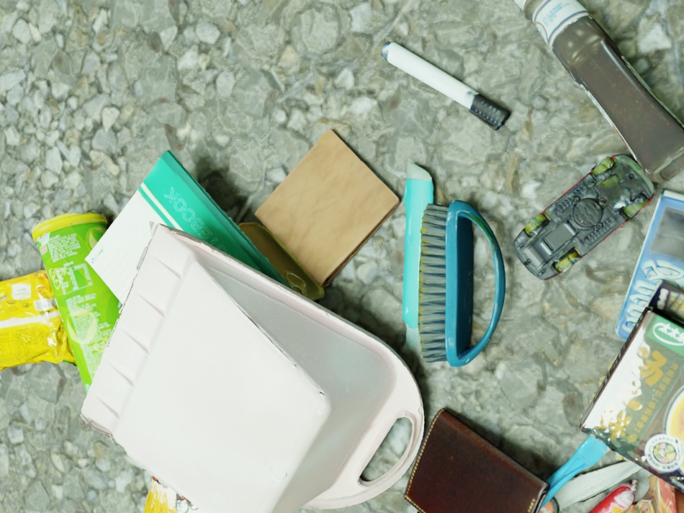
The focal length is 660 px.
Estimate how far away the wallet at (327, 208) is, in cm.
62.3
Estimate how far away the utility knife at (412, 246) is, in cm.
60.0
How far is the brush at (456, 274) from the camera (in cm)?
56.5
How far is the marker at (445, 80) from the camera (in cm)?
57.9
